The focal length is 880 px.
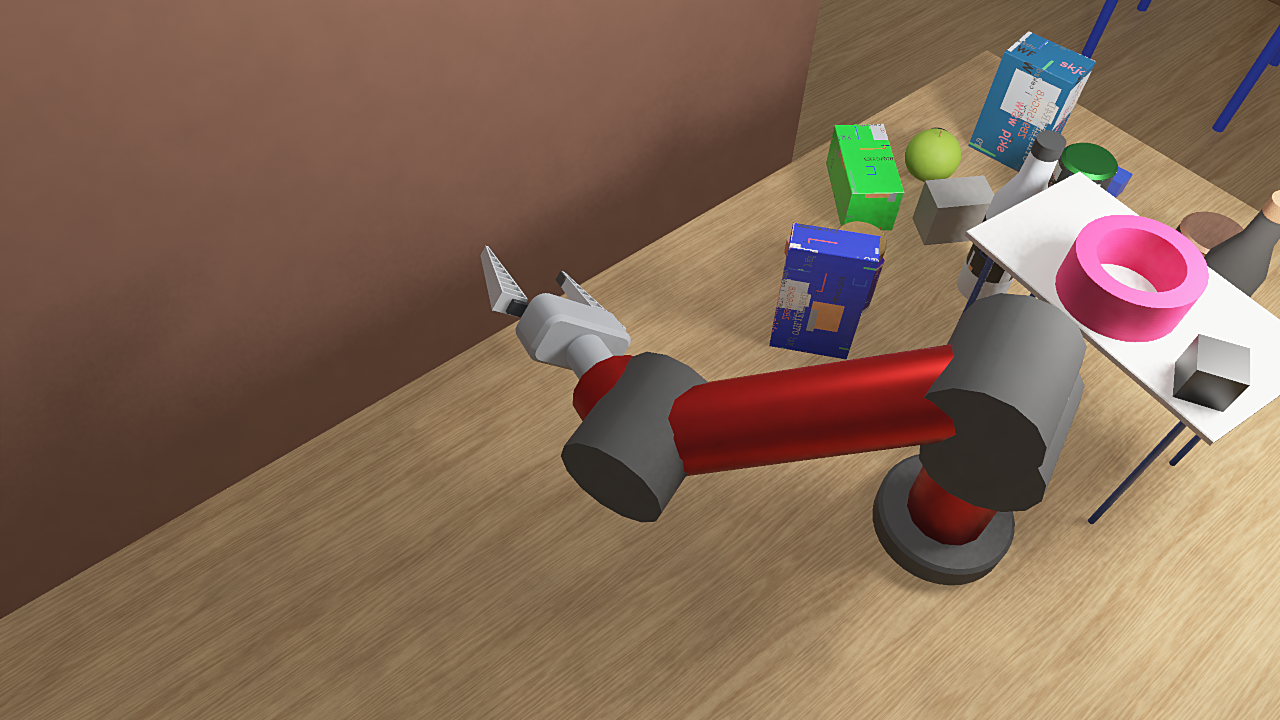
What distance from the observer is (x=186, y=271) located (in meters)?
1.149

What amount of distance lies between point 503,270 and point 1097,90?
2092 millimetres

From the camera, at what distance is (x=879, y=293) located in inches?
43.01

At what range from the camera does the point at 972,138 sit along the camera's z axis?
4.070 feet

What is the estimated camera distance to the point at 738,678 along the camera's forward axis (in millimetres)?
818

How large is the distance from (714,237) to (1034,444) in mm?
569

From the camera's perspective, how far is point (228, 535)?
901mm

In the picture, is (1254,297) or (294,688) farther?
(1254,297)

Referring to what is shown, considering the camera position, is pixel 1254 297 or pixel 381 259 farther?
pixel 381 259

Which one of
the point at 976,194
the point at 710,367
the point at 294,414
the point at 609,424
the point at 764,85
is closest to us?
the point at 609,424

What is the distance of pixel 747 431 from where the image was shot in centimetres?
72.4

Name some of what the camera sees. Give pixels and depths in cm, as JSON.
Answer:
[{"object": "block", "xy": [1212, 372], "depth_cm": 71.1}]

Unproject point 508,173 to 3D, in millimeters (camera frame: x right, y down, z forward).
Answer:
(-210, -298, 1408)

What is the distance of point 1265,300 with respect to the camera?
1.087 meters

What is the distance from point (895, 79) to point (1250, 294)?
1.616 meters

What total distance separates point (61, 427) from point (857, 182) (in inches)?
43.25

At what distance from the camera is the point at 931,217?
1.109 meters

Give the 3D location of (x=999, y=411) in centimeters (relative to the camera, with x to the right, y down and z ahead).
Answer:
(26.8, 3.8, 65.9)
